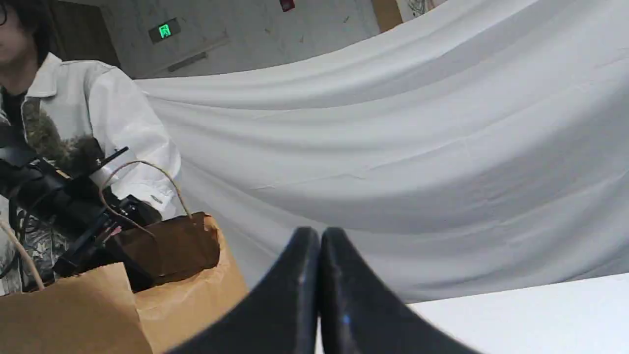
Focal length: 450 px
Operator: Guess how far the surface at x=363, y=26 is from the lens.
Robot: 4.53 m
Operator: distance camera the surface at x=604, y=130
Robot: 1.03 m
Operator: Based on this photo, what's the distance between the surface at x=310, y=131 and the surface at x=285, y=26?
Robot: 3.90 m
Operator: Looking at this photo, is the surface at x=310, y=131 farther from the camera than the surface at x=285, y=26? Yes or no?
Robot: no
Operator: How far from the camera would you say the surface at x=422, y=46 is?
Robot: 1.14 m
